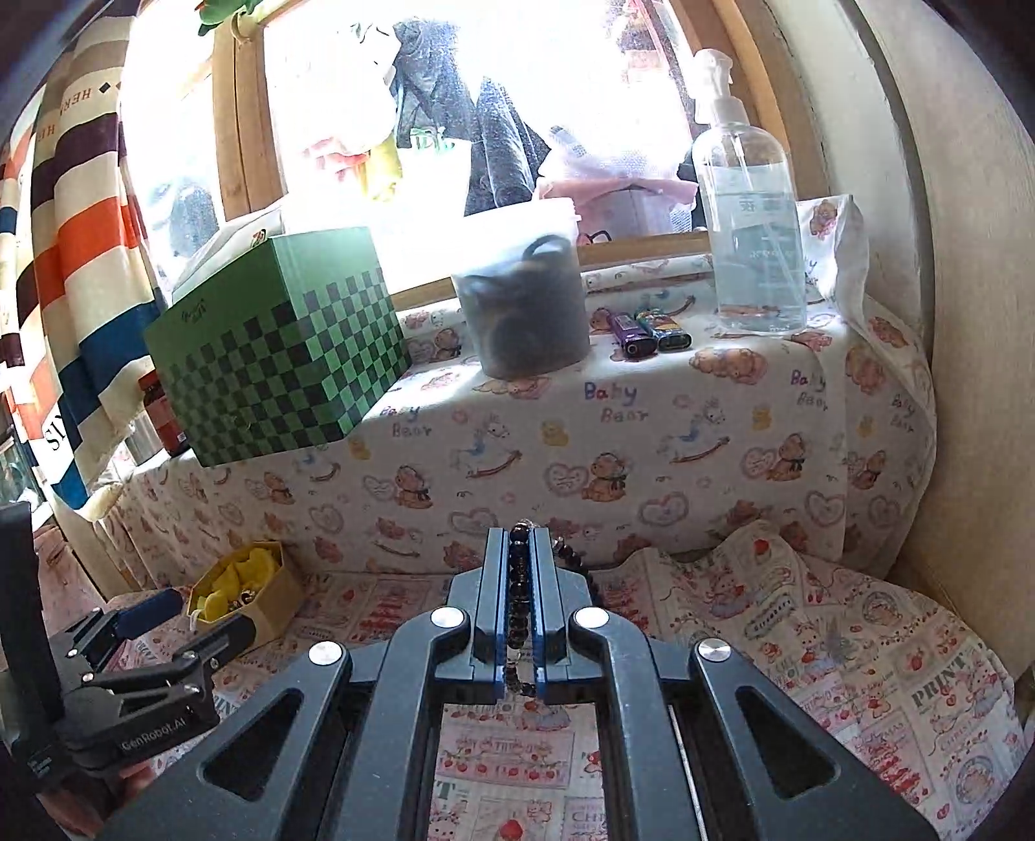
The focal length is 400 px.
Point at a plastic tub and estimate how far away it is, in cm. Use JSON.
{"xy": [515, 275], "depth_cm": 21.4}
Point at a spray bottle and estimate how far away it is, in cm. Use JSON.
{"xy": [742, 165], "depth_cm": 18.7}
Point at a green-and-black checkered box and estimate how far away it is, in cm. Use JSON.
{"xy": [278, 354], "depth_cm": 20.4}
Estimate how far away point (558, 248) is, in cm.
21.2
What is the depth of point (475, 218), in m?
0.205
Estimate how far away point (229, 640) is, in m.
0.136
